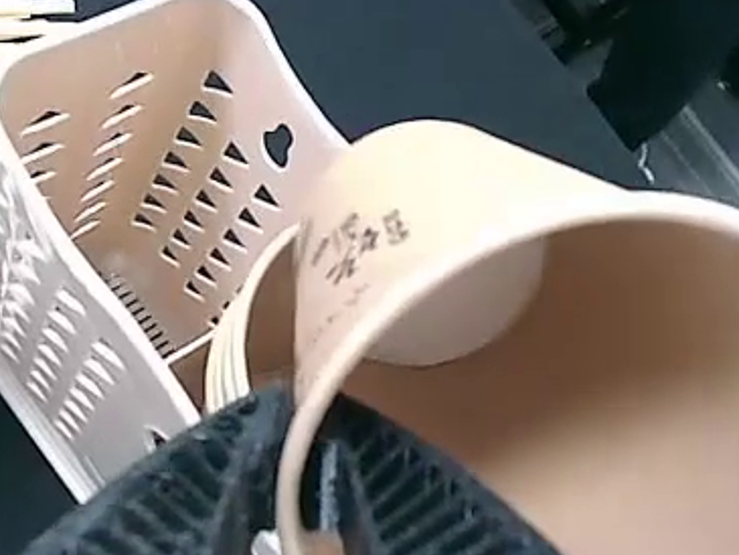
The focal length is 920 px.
Q: From where the camera stands, is the point at (126, 114) or the point at (580, 120) closer?
A: the point at (126, 114)
Q: Tell me the distance from the viewpoint to the basket at pixel (118, 179). No need to be exact.
A: 312 millimeters
Q: Depth to the point at (703, 138), please. No need to be exact.
A: 1736 millimeters
Q: Estimate the camera's range to the point at (490, 75). No need to be exact.
A: 483 millimeters
Q: Along the camera's optical axis, how much farther is the point at (705, 136) than the point at (290, 122)? No need to be exact.
A: 1470 millimeters
